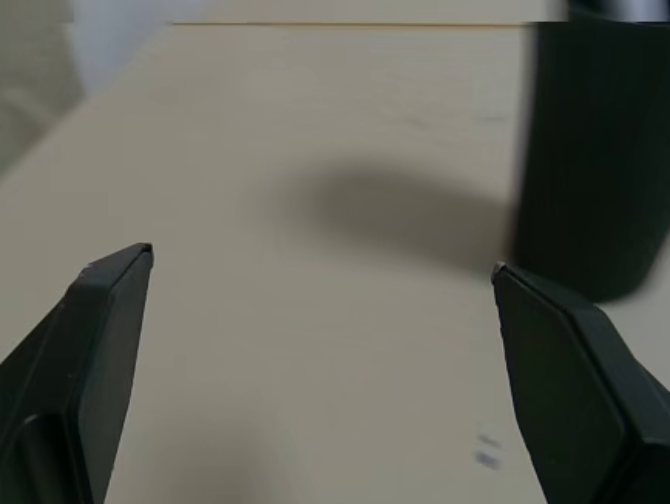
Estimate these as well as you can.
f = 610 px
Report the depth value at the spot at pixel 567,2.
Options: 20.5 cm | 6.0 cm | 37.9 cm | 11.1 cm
20.5 cm
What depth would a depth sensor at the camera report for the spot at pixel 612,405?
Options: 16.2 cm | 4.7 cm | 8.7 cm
8.7 cm
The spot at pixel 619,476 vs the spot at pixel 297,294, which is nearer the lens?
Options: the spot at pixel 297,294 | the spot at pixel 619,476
the spot at pixel 619,476
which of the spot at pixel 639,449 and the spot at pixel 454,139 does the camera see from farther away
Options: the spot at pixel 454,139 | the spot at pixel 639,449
the spot at pixel 454,139
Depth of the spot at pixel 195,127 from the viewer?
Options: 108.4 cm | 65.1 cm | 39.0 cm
39.0 cm
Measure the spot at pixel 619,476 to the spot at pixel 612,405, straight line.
0.9 cm.
